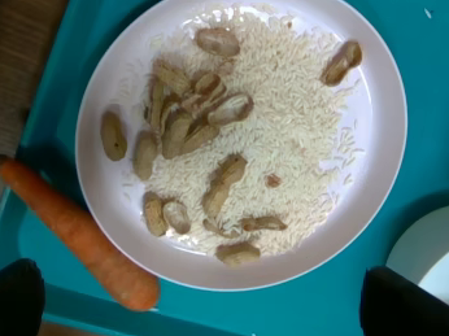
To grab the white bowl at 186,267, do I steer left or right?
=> Left
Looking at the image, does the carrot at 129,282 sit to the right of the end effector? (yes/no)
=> No
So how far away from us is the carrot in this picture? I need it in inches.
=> 9.6 inches
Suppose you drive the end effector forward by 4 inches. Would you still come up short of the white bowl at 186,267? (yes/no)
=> Yes
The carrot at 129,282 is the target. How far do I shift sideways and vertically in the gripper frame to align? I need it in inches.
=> 1.7 inches to the left, 4.4 inches down
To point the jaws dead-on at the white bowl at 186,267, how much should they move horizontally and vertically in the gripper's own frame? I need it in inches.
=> 0.4 inches to the left, 4.6 inches down
